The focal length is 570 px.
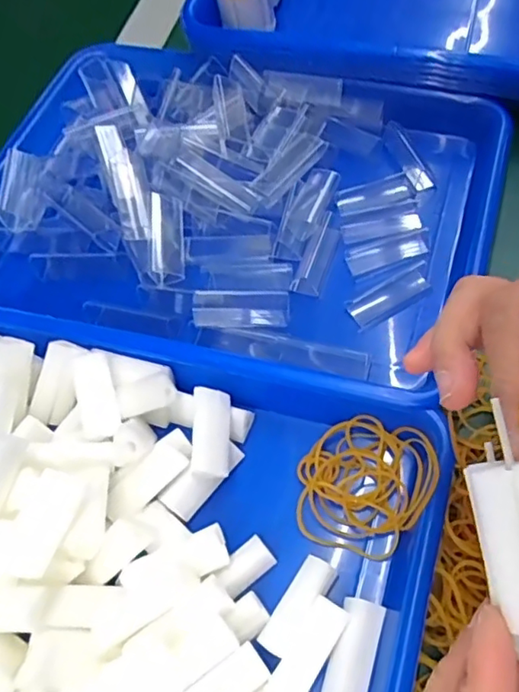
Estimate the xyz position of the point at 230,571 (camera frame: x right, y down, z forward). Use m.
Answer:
(-0.011, 0.107, 0.270)

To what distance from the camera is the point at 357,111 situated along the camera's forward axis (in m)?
0.42

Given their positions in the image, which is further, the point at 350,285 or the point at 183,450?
the point at 350,285

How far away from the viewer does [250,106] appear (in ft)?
1.36

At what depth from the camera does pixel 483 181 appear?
0.41m

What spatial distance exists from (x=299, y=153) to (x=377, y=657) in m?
0.31

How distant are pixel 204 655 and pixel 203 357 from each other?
147mm

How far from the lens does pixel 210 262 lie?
37.5cm

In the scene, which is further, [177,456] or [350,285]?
[350,285]

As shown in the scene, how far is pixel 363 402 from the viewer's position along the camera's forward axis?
294 mm

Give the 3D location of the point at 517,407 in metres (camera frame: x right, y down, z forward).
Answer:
(0.075, 0.018, 0.152)

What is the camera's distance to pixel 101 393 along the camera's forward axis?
322 mm

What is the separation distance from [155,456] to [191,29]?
32.3cm

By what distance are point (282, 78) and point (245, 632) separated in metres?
0.36

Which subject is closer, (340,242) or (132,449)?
(132,449)

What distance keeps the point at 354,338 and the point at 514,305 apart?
7.12 inches

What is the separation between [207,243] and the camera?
0.38 meters

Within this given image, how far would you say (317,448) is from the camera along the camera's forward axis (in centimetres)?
30.5

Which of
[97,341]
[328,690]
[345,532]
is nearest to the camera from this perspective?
[328,690]

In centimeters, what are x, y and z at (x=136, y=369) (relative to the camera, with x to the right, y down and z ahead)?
(-6.3, 1.4, 33.1)

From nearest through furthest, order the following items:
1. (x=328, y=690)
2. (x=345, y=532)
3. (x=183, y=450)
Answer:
1. (x=328, y=690)
2. (x=345, y=532)
3. (x=183, y=450)

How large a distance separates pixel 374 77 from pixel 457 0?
12.3cm

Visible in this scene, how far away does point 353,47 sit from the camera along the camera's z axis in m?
0.41
